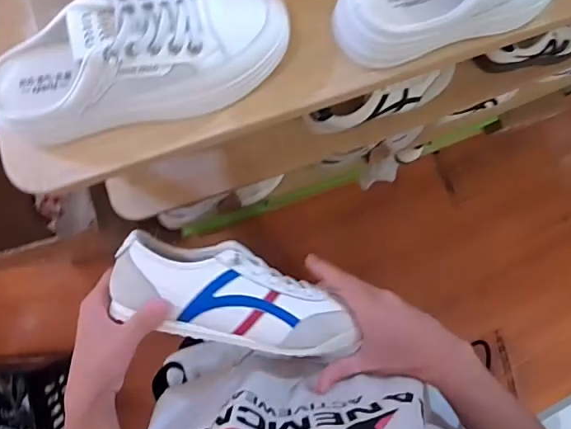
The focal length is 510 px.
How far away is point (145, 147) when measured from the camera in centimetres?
37.3

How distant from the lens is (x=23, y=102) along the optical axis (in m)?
0.318

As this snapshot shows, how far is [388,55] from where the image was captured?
0.338m

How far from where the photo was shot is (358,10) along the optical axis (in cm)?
32.6

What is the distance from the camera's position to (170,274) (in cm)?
41.3

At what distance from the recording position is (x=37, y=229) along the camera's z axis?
117.4cm

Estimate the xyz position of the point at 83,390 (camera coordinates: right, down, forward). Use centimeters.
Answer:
(-16.8, 15.8, 39.4)

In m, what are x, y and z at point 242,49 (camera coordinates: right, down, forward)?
(-0.028, -0.110, 0.326)

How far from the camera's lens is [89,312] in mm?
412

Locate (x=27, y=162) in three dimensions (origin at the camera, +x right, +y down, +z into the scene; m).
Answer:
(-0.196, -0.034, 0.349)

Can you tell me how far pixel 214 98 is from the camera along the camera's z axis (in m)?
0.358

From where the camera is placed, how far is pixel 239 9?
31.9cm
